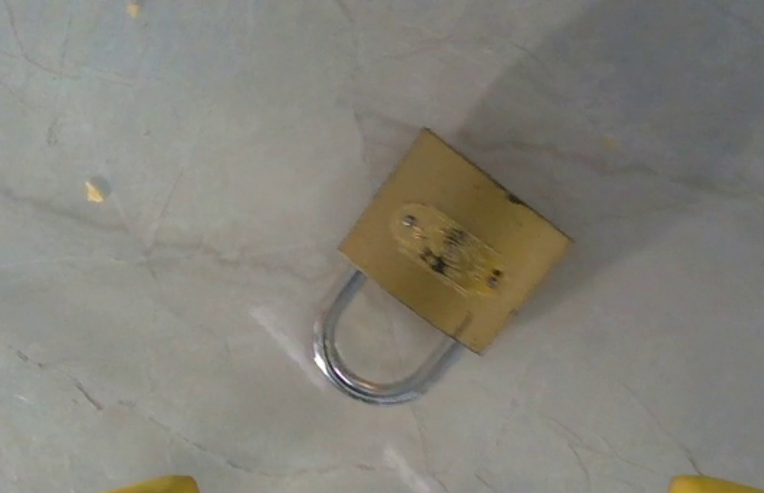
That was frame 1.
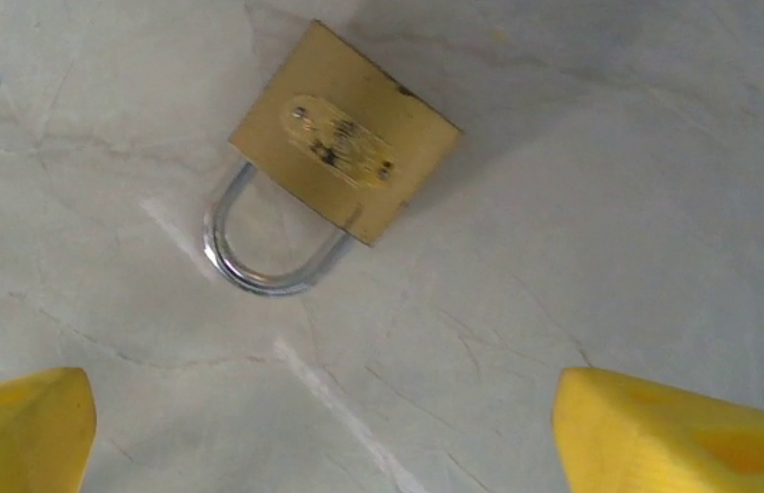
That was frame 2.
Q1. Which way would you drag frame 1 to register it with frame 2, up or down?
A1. up

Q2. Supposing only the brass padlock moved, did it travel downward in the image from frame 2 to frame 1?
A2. yes

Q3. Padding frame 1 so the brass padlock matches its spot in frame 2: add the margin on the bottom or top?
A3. bottom

